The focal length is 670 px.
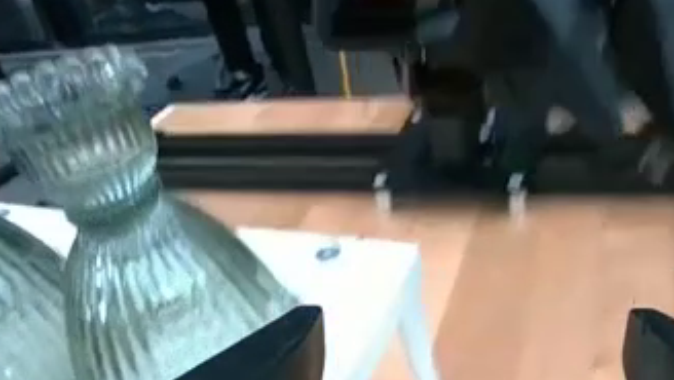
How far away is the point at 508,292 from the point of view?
42.0 centimetres

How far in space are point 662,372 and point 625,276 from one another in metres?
0.350

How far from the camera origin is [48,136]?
15.7 centimetres

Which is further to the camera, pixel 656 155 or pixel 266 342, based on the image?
pixel 656 155

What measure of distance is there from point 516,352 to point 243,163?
1.107ft

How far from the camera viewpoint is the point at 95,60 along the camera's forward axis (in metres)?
0.167

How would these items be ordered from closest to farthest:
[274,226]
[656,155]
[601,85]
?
[601,85] → [656,155] → [274,226]

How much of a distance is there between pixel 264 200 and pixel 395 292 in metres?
0.388

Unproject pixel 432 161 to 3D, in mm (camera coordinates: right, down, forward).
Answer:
(78, -23, 534)

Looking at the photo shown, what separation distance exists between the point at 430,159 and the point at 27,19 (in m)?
3.781

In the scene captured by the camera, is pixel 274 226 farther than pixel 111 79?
Yes

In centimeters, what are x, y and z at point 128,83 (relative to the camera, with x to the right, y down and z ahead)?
(-4.7, -2.4, 16.1)

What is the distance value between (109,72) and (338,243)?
0.106m

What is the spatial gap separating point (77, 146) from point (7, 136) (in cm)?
1.5

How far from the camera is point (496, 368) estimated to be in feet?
1.211

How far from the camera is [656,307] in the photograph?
378 mm

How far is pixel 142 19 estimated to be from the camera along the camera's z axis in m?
3.678

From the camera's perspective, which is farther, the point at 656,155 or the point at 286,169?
the point at 286,169

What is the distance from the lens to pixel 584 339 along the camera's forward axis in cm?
37.1

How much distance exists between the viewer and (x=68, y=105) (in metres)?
0.157

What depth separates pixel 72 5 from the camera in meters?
3.807

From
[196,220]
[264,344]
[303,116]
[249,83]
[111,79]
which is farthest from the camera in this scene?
[249,83]

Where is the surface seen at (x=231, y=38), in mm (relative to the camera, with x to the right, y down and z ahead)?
(-442, -647, 2943)
